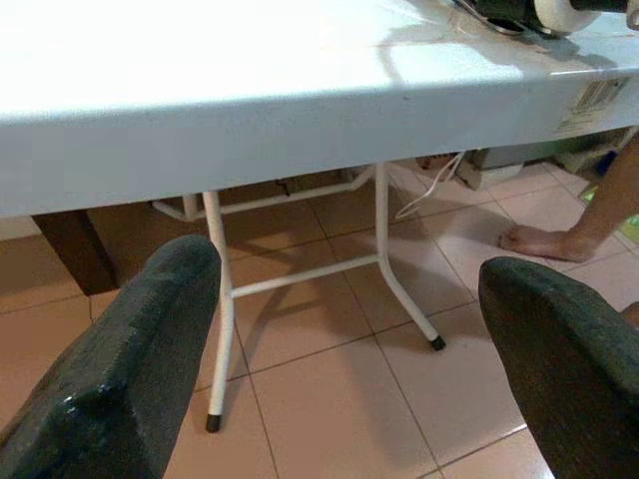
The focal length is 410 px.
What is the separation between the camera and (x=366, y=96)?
16.0 cm

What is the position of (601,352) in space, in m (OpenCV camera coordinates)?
(0.042, 0.018, 0.062)

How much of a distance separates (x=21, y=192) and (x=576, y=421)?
16.8 centimetres

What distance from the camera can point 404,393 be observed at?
0.857 metres

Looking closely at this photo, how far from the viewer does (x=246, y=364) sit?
862 millimetres

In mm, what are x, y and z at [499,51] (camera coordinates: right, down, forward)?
(83, -89, 193)

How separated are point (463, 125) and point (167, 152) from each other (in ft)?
0.434

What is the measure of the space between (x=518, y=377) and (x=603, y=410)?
0.071 ft

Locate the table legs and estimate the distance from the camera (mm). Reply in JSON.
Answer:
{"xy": [384, 259], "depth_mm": 893}

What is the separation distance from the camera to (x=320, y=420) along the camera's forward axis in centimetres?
81.1

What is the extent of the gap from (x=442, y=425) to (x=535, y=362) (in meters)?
0.858

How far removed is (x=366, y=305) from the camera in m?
0.976

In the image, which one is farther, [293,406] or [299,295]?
[299,295]

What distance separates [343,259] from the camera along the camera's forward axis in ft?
3.482

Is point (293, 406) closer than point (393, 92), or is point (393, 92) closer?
point (393, 92)

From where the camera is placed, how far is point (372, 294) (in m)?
0.996

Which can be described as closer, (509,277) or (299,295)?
(509,277)

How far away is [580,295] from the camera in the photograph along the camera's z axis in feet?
0.243
